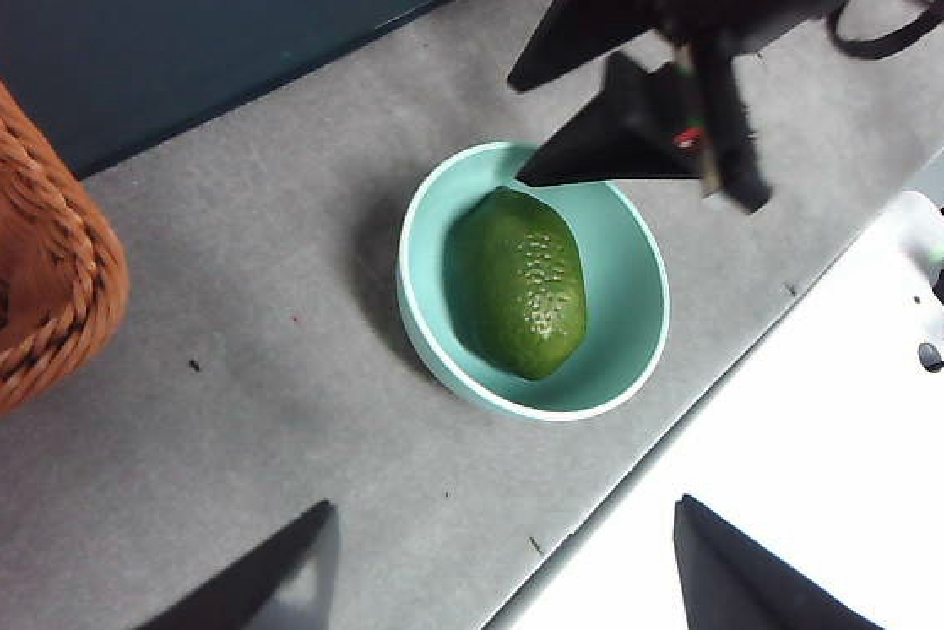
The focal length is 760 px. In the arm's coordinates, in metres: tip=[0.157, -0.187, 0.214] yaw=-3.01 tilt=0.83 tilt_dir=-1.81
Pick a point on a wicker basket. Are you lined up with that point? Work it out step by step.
Wicker basket: pixel (41, 259)
Where the gripper would land if lowered straight down: (325, 605)
Error right in the image ≈ -0.106 m
Error up in the image ≈ 0.100 m
Image right, in the arm's axes = (cos(yaw), sin(yaw)) = (cos(-3.01), sin(-3.01)) = (-0.991, -0.131)
Image up, in the arm's axes = (-sin(yaw), cos(yaw)) = (0.131, -0.991)
Move = error right × image right + error up × image up = -0.106 × (-0.991, -0.131) + 0.100 × (0.131, -0.991) = (0.118, -0.085) m
Target = tip + move = (0.157, -0.187) + (0.118, -0.085) = (0.275, -0.272) m
Distance to move = √(0.118² + (-0.085)²) = 0.145 m
Lined up (within 0.02 m)? 0.145 ≥ 0.02, so no
